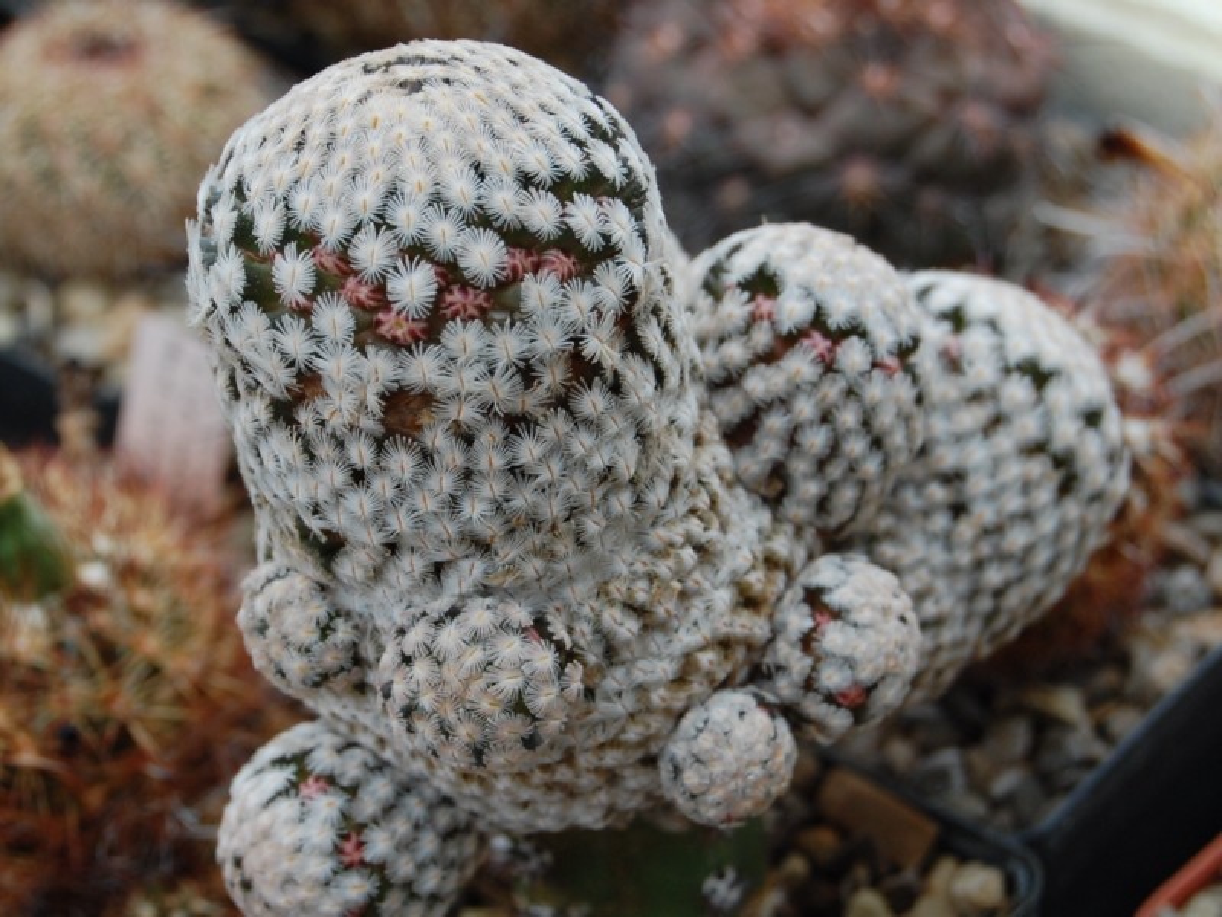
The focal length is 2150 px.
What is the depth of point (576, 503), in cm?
16.2
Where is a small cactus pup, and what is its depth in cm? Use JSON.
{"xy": [996, 469], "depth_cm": 19.1}
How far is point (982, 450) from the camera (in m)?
0.190
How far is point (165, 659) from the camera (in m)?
0.217
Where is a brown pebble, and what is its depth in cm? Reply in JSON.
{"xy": [877, 816], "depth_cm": 21.2}
